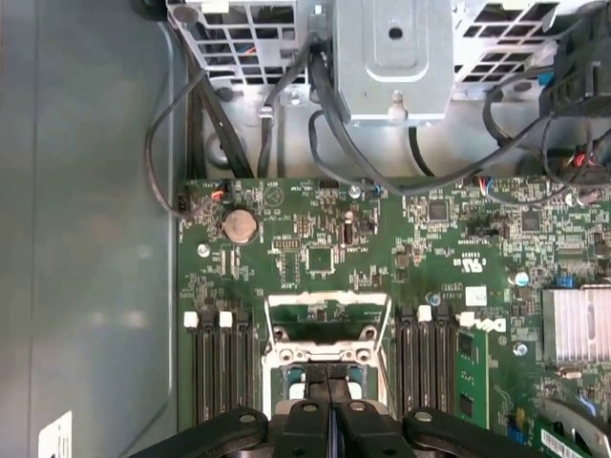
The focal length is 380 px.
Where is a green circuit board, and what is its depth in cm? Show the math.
Position in the image: (289, 239)
Opposite edges: (178, 307), (543, 314)
Size in the image = sqrt((543 - 178)^2 + (314 - 307)^2) = 365 px
Physical size ≈ 22.6 cm
Distance = focal length * physical size / size in the image = 380 * 22.6 / 365 = 23.5 cm
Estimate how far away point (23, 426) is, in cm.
11.0
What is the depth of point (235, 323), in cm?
22.7
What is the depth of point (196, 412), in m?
0.229
